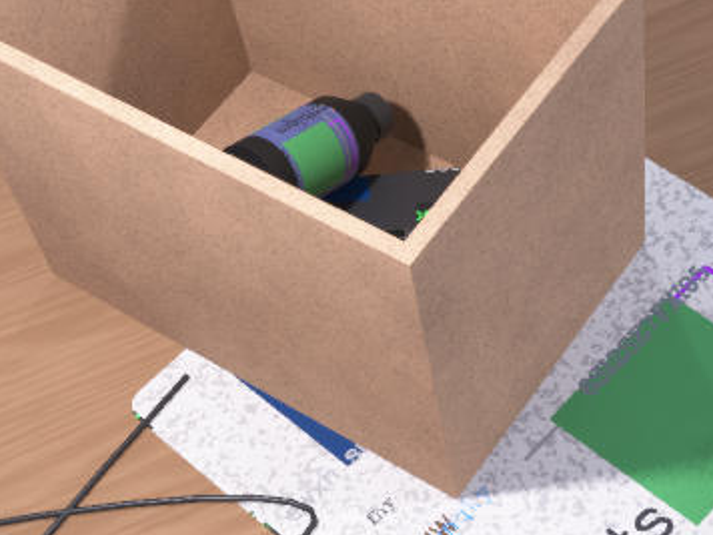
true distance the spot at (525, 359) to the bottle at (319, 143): 169 mm.
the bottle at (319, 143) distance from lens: 950 mm.
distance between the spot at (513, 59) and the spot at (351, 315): 194 mm.
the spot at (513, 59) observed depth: 919 mm.
